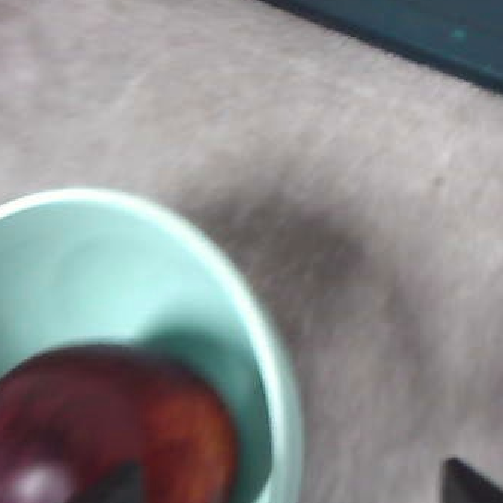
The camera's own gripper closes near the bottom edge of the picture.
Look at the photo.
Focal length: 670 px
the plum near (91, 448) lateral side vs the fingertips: Left
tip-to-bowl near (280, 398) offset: Left: 0 centimeters; up: 1 centimeter; forward: 2 centimeters
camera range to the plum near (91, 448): 14 centimeters
